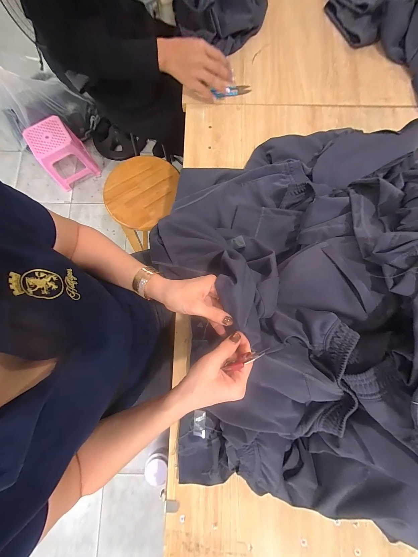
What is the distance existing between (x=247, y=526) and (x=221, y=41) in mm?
1203

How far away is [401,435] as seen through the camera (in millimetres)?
264

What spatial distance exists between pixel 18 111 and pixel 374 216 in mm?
1671

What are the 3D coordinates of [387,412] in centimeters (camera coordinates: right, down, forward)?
(22.9, 17.2, 26.2)

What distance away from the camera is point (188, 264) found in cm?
38.7

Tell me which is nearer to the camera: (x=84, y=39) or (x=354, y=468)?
(x=354, y=468)

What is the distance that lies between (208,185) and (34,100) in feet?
4.148

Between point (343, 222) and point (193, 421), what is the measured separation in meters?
0.490

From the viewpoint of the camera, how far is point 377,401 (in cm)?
26.7

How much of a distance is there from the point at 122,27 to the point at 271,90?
500mm

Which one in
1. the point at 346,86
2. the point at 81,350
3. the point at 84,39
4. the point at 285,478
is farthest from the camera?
the point at 346,86

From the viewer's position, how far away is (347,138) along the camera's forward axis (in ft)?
1.647

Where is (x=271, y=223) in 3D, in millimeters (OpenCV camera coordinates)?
(142, -127, 467)

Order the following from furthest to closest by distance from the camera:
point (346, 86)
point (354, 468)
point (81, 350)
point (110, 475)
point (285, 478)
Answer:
point (346, 86) > point (285, 478) > point (354, 468) > point (110, 475) > point (81, 350)

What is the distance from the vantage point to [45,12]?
0.499m

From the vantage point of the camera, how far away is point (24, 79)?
102.5 centimetres

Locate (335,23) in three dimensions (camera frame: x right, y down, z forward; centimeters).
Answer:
(39.2, -79.2, 63.3)

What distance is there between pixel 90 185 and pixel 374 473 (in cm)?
170.1

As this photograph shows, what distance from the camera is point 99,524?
3.273ft

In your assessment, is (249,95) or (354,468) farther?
(249,95)

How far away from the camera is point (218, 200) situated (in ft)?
1.674

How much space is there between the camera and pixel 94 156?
137.9 cm

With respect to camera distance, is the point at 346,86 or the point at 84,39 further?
the point at 346,86
